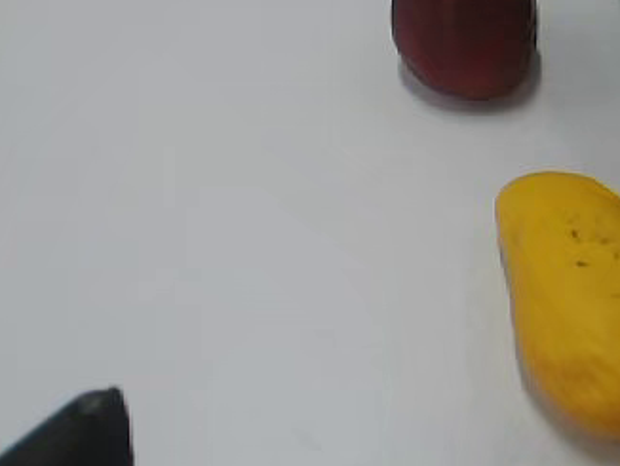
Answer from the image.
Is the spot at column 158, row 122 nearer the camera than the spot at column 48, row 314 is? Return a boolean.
false
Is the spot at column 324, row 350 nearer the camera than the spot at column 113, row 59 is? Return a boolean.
true
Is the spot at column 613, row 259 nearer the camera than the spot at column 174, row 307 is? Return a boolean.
true
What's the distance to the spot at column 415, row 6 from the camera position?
44.7 cm or so.
